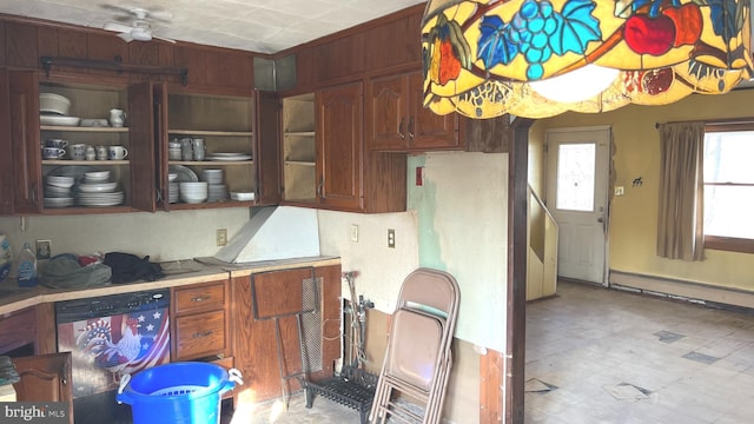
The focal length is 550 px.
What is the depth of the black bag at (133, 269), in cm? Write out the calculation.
Endpoints: (104, 255), (163, 275)
Real span ≈ 39.0 cm
Apparent span = √((163 − 104)² + (275 − 255)²) = 62 px
Depth = focal length × real span ÷ apparent span = 550 × 39.0 ÷ 62 = 346.0 cm
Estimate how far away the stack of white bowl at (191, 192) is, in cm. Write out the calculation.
Endpoints: (179, 192), (207, 192)
Real span ≈ 19.0 cm
Apparent span = 207 − 179 = 28 px
Depth = focal length × real span ÷ apparent span = 550 × 19.0 ÷ 28 = 373.2 cm
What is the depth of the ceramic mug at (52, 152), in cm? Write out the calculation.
Endpoints: (42, 153), (66, 153)
Real span ≈ 14.4 cm
Apparent span = 66 − 42 = 24 px
Depth = focal length × real span ÷ apparent span = 550 × 14.4 ÷ 24 = 330.0 cm
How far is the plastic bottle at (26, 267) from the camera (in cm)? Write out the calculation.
Endpoints: (26, 242), (26, 287)
Real span ≈ 25.8 cm
Apparent span = 287 − 242 = 45 px
Depth = focal length × real span ÷ apparent span = 550 × 25.8 ÷ 45 = 315.3 cm
